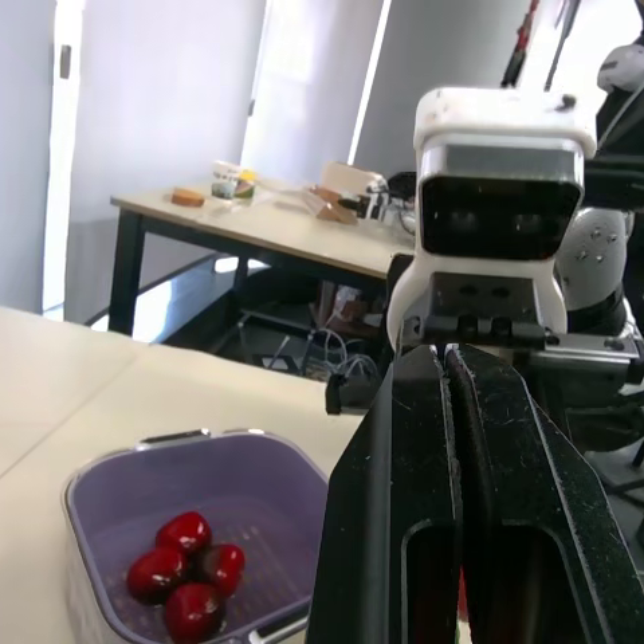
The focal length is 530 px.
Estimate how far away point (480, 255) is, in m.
0.16
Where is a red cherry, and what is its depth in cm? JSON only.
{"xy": [157, 570], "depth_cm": 29.6}
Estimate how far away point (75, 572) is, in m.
0.26
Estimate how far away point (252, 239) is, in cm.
116.6
